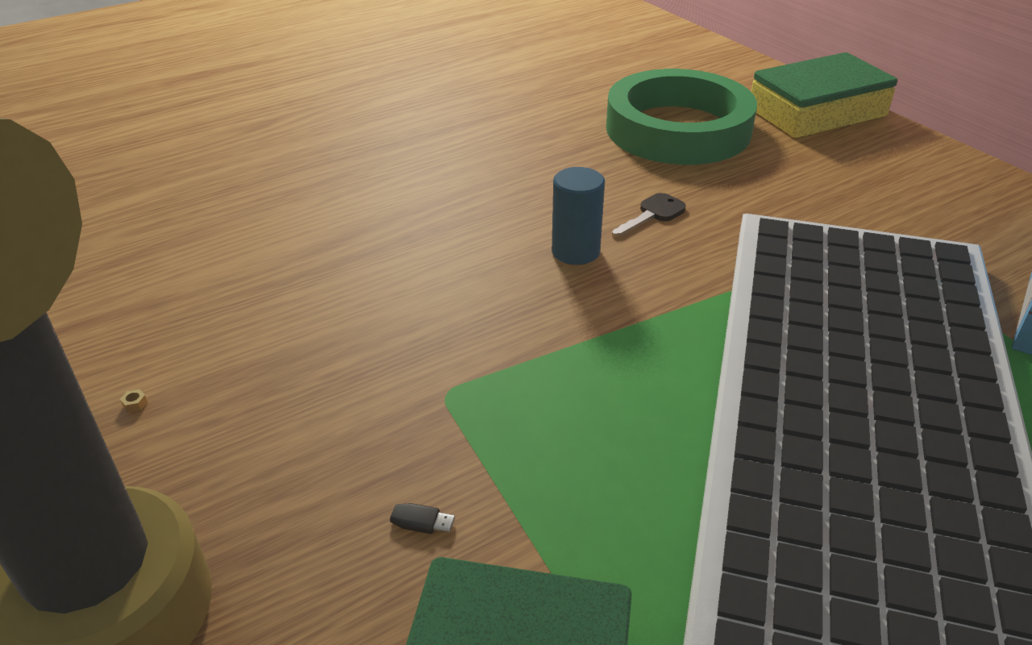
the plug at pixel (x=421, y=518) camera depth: 13.6 inches.
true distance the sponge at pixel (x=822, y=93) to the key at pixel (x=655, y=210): 6.6 inches.
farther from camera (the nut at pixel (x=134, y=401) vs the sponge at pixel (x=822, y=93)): The sponge.
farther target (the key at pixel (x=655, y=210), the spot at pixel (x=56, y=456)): The key at pixel (x=655, y=210).
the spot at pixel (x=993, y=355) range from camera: 16.0 inches.
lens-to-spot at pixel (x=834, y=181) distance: 22.1 inches.
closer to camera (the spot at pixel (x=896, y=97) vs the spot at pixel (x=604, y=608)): The spot at pixel (x=604, y=608).
